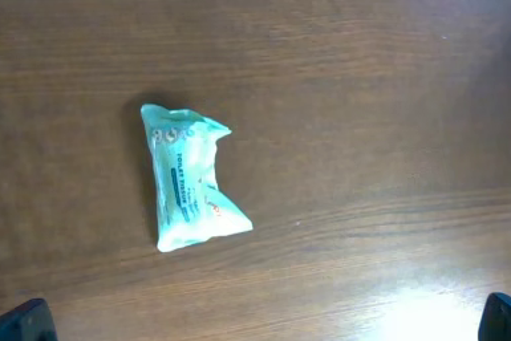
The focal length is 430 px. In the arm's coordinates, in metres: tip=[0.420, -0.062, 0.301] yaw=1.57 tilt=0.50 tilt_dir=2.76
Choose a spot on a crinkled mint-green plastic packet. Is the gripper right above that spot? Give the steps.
Crinkled mint-green plastic packet: pixel (199, 215)
Spot straight below the gripper: (205, 209)
Error right in the image ≈ -0.005 m
Error up in the image ≈ -0.005 m
Image right, in the arm's axes = (cos(yaw), sin(yaw)) = (cos(1.57), sin(1.57)) = (0.001, 1.000)
Image up, in the arm's axes = (-sin(yaw), cos(yaw)) = (-1.000, 0.001)
Move = error right * image right + error up * image up = -0.005 * (0.001, 1.000) + (-0.005) * (-1.000, 0.001) = (0.005, -0.005) m
Target = tip + move = (0.420, -0.062) + (0.005, -0.005) = (0.425, -0.067) m
Distance to move = sqrt(0.005^2 + (-0.005)^2) = 0.007 m
Lined up (within 0.02 m)? 0.007 < 0.02, so yes
